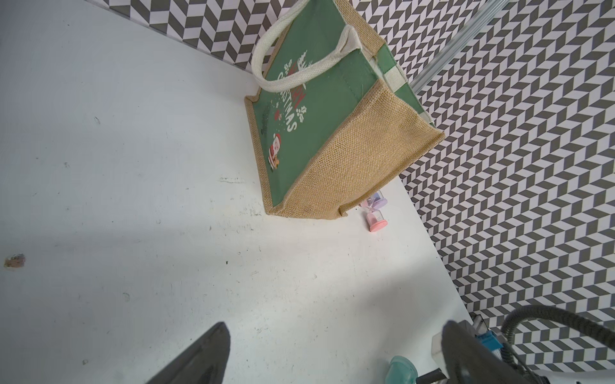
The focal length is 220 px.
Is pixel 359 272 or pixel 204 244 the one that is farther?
pixel 359 272

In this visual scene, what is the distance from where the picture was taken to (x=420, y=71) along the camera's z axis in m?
0.721

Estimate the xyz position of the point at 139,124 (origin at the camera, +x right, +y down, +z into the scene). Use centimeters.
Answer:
(-23.6, -9.3, 28.1)

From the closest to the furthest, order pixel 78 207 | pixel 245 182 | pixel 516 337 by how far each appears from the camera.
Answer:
1. pixel 78 207
2. pixel 245 182
3. pixel 516 337

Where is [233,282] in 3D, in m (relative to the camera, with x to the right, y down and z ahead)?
(-0.106, 0.095, 0.264)

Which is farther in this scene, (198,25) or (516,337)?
(516,337)

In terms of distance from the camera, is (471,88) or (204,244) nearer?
(204,244)

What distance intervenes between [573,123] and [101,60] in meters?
0.918

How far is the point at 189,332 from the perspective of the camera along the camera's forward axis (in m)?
0.219

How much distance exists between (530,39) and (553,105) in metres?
0.176

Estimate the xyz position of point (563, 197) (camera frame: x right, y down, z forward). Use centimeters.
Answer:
(58.9, -0.9, 51.6)

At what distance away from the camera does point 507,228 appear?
0.592 meters

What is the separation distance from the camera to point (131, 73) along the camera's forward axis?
308mm

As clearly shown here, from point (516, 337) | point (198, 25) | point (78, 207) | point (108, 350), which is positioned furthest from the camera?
point (516, 337)

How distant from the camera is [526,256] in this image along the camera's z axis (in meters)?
0.565

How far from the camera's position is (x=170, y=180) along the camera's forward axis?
10.68 inches

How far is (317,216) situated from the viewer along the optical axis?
383 mm

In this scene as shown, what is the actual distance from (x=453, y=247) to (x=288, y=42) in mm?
704

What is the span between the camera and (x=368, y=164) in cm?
31.0

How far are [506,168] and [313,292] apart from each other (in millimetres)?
626

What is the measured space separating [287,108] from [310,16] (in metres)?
0.115

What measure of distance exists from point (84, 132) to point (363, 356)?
45.2 cm

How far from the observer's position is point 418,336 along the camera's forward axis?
0.428 m
